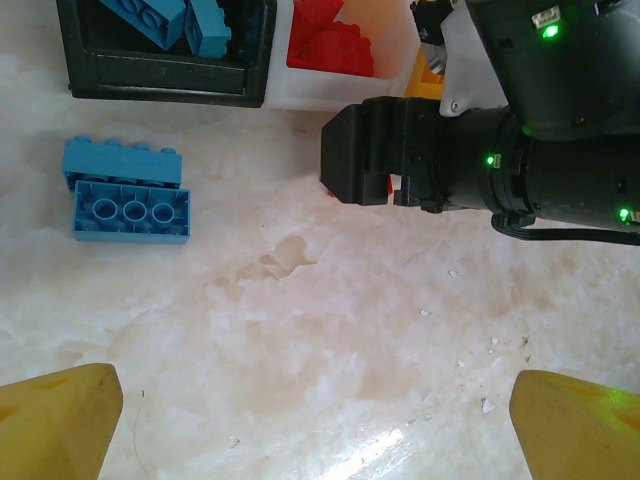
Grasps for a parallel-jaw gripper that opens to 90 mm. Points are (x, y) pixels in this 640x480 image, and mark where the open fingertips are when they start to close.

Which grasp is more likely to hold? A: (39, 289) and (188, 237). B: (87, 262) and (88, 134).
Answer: B

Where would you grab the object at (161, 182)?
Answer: [[47, 193], [203, 204]]

